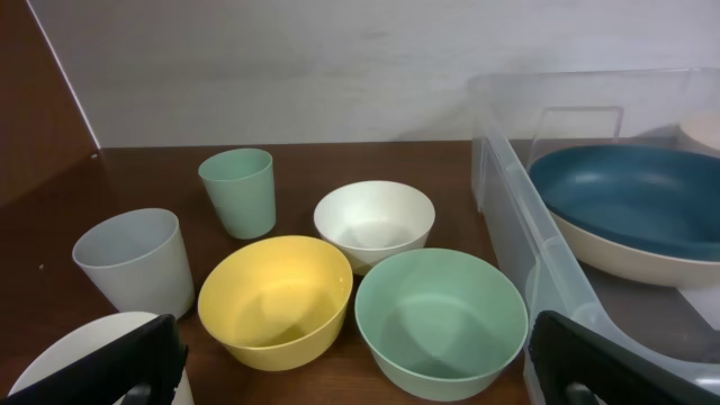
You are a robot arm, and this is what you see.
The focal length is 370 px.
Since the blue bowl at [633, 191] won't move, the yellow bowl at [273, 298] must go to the right in the image to meet it.
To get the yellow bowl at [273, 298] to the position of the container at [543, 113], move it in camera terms 29.2 centimeters to the right, 18.9 centimeters up and 12.2 centimeters forward.
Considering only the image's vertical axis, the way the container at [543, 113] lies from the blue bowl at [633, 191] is up.
